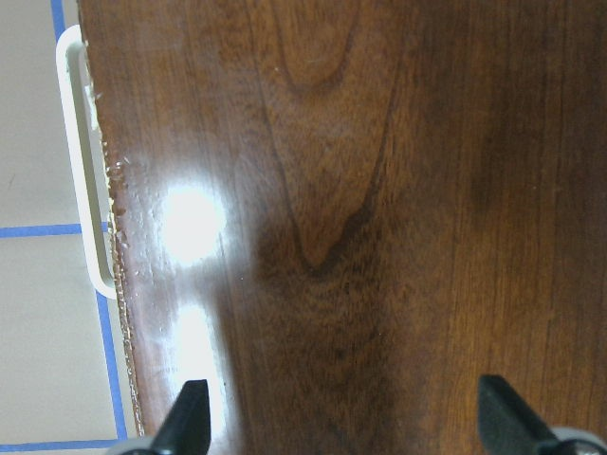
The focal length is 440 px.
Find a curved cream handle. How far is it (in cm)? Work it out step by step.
Position in the image: (70, 45)
Endpoints: (66, 29), (101, 292)
Apparent size = sqrt((101 - 66)**2 + (292 - 29)**2) = 265 px
True size ~ 16.0 cm
Distance = focal length * true size / apparent size = 440 * 16.0 / 265 = 26.6 cm
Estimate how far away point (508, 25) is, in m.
0.20
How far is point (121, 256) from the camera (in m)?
0.22
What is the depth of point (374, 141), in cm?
21.3
